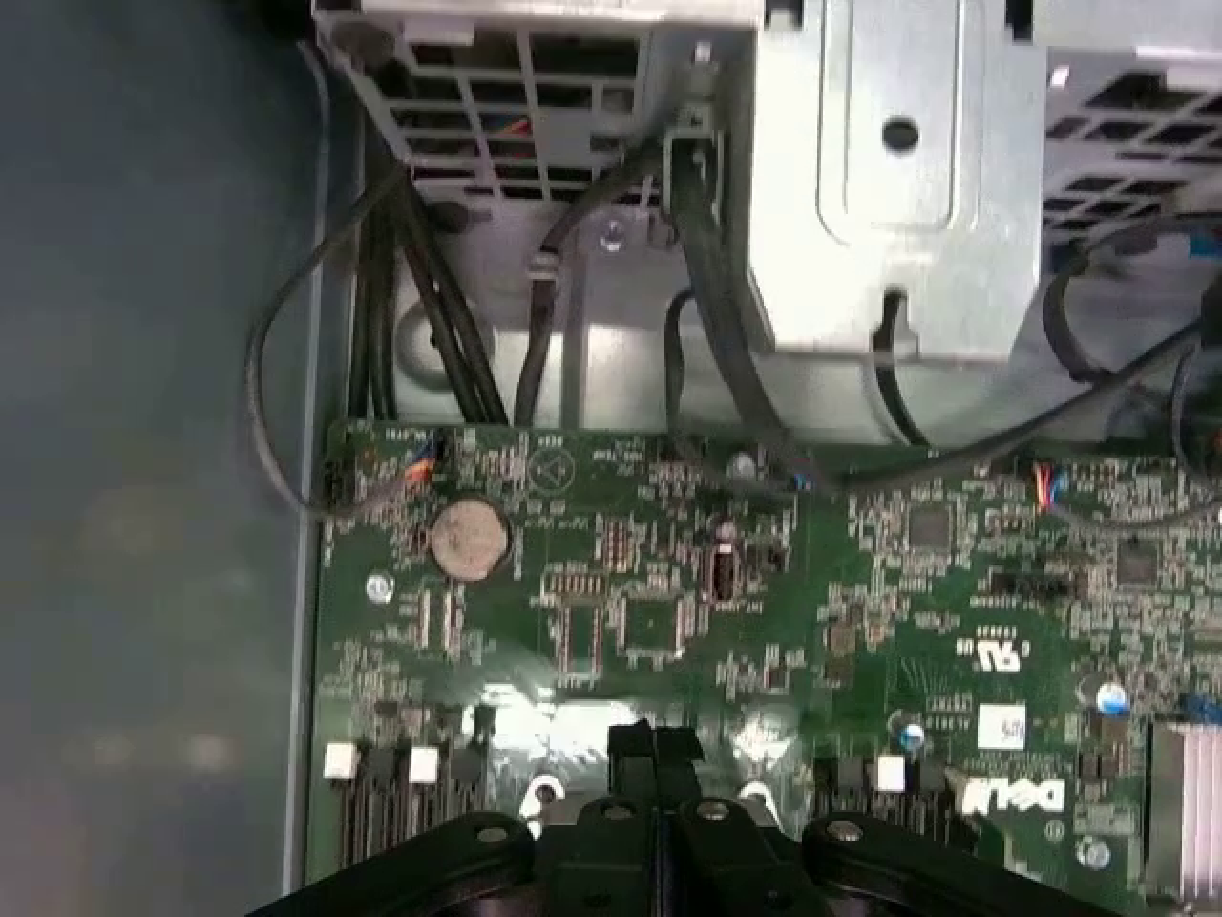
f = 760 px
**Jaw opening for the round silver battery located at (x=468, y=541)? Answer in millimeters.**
The width of the round silver battery located at (x=468, y=541) is 22 mm.

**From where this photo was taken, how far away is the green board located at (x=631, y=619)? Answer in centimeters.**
Seen from the camera, the green board located at (x=631, y=619) lies at a depth of 20 cm.

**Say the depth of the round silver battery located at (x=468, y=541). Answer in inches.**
Relative to the camera, the round silver battery located at (x=468, y=541) sits at a depth of 8 in.

